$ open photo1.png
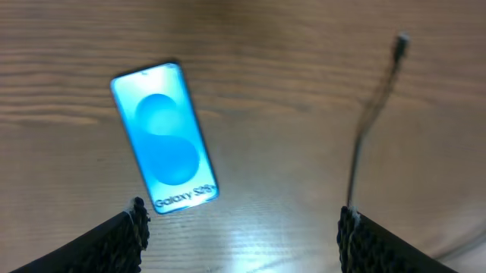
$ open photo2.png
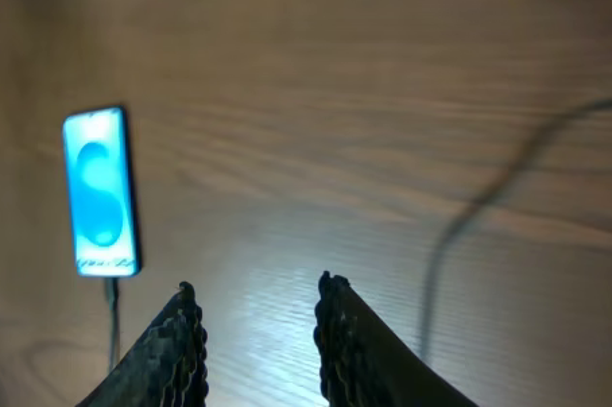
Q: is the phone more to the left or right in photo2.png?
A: Left.
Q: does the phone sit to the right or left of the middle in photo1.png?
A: Left.
